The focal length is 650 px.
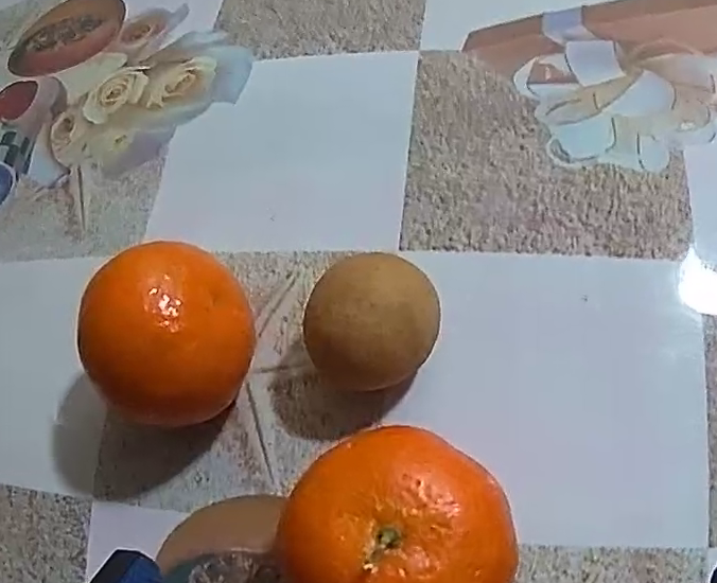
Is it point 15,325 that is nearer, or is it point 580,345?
point 580,345

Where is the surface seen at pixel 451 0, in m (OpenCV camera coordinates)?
(0.025, -0.085, 0.175)

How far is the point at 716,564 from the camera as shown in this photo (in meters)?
0.10

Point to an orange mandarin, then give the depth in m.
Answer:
(398, 543), 0.089 m

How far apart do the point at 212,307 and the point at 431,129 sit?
0.07 meters

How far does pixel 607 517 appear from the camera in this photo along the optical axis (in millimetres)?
113

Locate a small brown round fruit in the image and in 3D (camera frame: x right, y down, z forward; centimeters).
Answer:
(371, 320), at (0.2, 0.5, 11.7)

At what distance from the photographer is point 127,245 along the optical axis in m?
0.16

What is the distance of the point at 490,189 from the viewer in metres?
0.15

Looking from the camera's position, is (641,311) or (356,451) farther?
(641,311)

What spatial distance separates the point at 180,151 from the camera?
17.2cm

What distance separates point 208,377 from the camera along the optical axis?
0.12m

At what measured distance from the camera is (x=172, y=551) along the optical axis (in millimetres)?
128

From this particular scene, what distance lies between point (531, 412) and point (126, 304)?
81mm

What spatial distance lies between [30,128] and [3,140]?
12 mm

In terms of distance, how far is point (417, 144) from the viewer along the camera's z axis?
15.6cm

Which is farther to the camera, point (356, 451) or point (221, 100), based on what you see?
point (221, 100)

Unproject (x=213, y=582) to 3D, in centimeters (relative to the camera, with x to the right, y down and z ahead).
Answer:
(-3.2, 5.9, 12.4)

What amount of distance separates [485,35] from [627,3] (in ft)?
0.14
